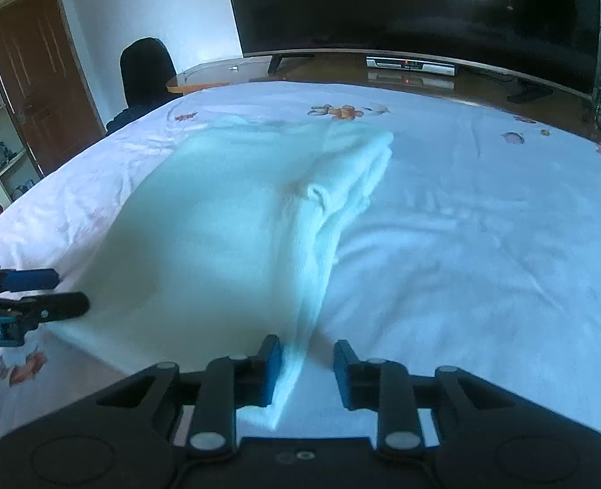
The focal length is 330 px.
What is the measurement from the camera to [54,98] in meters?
2.202

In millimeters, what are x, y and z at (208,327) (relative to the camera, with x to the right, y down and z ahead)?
(-53, 47, 180)

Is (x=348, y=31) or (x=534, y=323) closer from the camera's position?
(x=534, y=323)

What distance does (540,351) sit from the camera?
0.138 meters

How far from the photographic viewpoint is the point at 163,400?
7.0cm

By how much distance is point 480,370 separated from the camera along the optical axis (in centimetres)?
14.0

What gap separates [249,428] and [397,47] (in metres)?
0.992

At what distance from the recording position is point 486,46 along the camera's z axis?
65.3cm

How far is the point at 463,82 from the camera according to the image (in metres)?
0.761

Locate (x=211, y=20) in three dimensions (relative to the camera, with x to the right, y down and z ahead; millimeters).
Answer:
(-462, -1169, 1388)

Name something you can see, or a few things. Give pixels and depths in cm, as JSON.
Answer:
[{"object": "white sheet", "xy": [493, 232], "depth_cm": 20.9}]

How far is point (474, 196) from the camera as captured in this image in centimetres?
24.1

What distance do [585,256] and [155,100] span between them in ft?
7.348

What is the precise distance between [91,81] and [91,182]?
3.124 m

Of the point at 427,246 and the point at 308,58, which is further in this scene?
the point at 308,58

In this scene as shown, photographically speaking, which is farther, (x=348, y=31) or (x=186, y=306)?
(x=348, y=31)

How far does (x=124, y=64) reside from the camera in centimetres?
182.3

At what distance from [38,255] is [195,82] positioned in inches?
45.37
